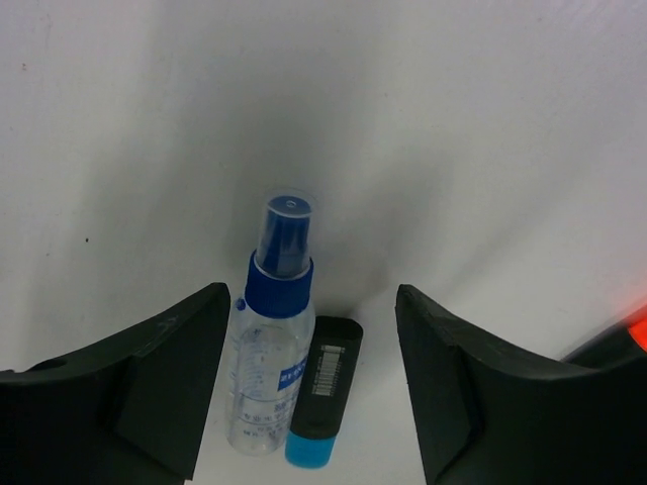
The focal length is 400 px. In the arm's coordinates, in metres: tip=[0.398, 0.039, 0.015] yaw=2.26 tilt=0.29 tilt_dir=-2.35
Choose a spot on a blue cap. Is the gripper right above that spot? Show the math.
Blue cap: at (306, 454)
Where the gripper would land: (310, 291)
Error right in the picture ≈ -0.005 m
Error up in the picture ≈ -0.113 m
Picture right, in the arm's axes = (cos(yaw), sin(yaw)) = (cos(2.26), sin(2.26)) = (-0.636, 0.772)
Picture up, in the arm's axes = (-sin(yaw), cos(yaw)) = (-0.772, -0.636)
Move = error right · picture right + error up · picture up = -0.005 · (-0.636, 0.772) + (-0.113) · (-0.772, -0.636) = (0.090, 0.068) m
Target = tip + move = (0.398, 0.039) + (0.090, 0.068) = (0.488, 0.107) m
Length of the move = √(0.090² + 0.068²) = 0.113 m
Lined up (within 0.02 m)? 0.113 ≥ 0.02, so no
